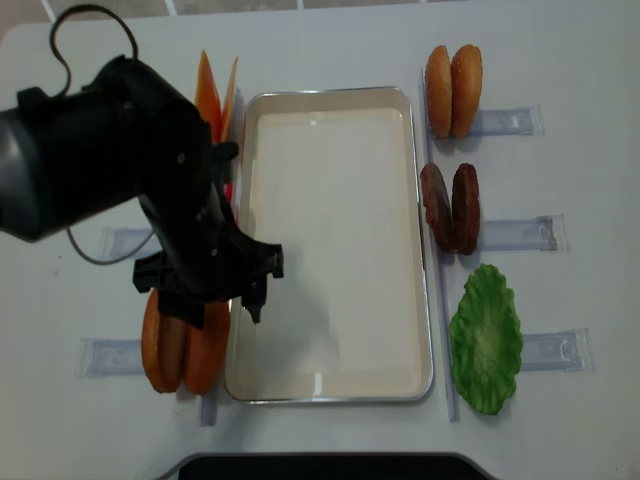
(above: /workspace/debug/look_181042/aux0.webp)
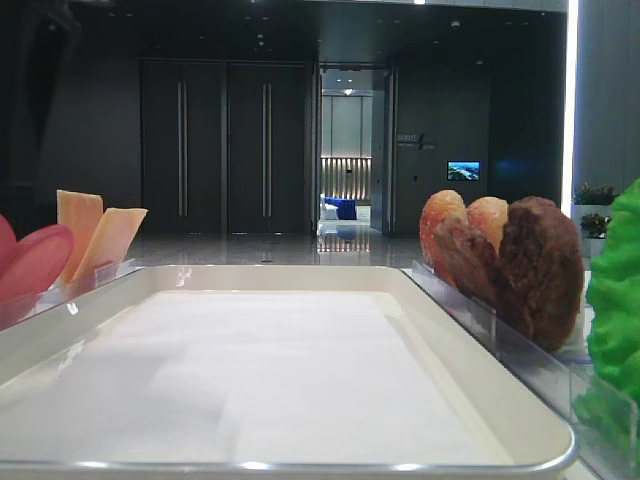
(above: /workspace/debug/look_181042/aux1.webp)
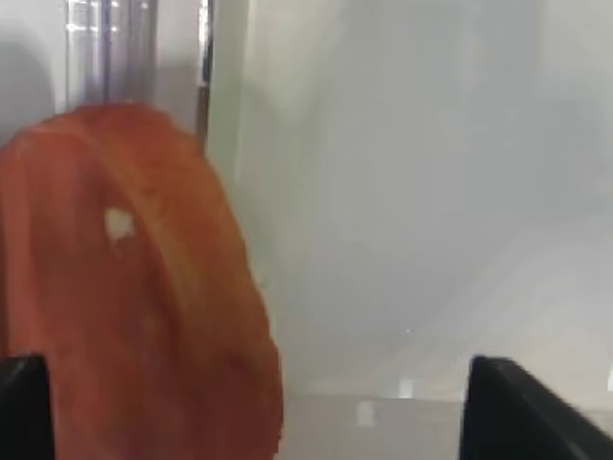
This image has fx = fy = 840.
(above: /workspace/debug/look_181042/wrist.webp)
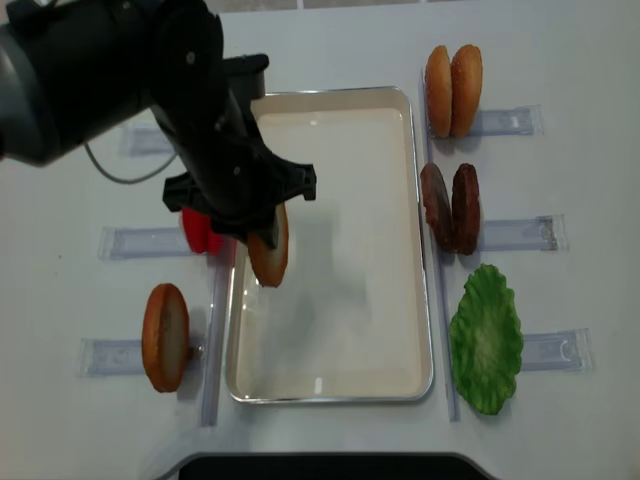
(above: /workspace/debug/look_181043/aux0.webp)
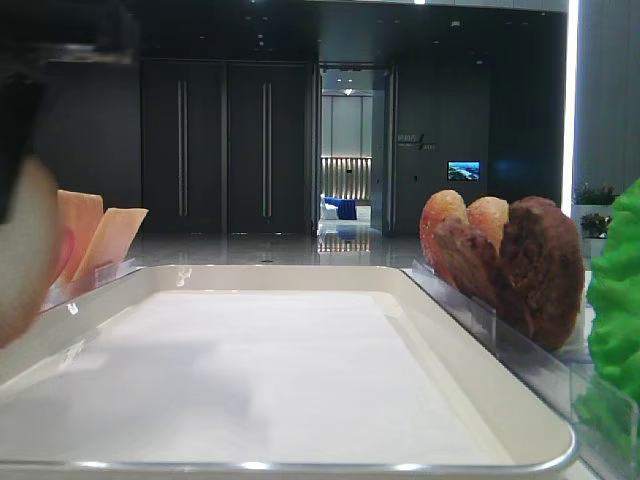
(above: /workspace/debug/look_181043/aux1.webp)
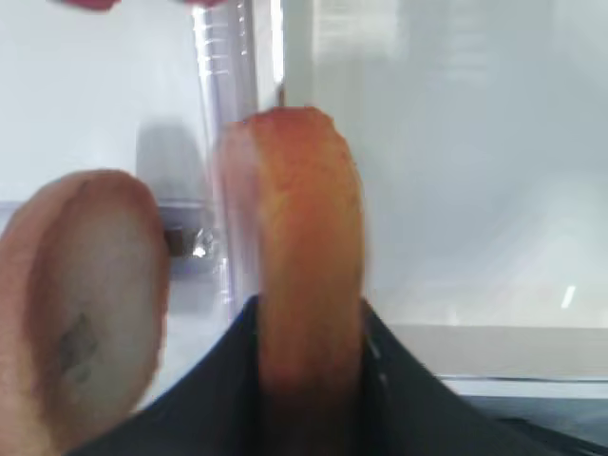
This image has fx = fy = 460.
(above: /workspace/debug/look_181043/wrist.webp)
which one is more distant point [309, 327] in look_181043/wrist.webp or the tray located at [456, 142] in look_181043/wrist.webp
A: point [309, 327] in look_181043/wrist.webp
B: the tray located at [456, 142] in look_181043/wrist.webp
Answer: B
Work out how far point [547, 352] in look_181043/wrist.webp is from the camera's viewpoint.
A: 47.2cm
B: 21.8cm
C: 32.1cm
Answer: B
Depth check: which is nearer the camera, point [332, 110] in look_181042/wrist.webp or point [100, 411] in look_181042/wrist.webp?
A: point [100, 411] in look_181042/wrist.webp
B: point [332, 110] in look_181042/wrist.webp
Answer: A
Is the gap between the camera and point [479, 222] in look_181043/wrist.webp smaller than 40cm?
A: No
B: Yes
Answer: B
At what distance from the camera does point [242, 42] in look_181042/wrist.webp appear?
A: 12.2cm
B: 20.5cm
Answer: B
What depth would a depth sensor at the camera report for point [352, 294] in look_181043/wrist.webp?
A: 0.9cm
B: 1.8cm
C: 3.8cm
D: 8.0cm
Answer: D
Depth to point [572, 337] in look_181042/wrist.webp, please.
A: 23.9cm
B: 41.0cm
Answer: A
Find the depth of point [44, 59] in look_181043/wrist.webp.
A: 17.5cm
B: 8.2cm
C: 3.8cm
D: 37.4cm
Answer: A
